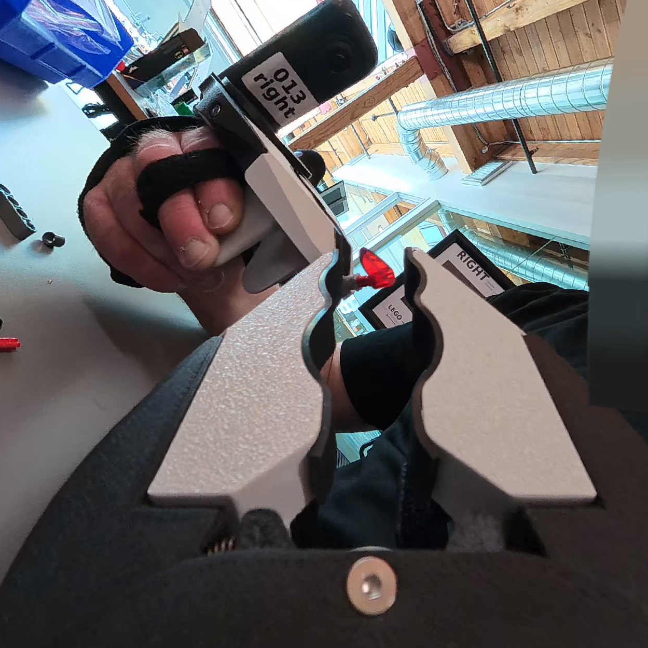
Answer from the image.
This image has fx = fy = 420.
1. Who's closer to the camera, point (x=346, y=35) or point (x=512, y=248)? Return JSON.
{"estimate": "point (x=346, y=35)"}
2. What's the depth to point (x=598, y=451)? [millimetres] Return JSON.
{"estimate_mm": 65}
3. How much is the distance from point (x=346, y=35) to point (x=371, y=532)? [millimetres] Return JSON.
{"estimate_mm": 281}
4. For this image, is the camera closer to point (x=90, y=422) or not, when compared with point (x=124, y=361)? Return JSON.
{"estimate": true}
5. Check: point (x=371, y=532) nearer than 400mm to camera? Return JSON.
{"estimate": true}
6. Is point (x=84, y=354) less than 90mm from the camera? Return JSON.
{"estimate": false}
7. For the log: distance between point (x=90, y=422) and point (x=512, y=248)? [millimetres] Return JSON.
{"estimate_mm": 4685}
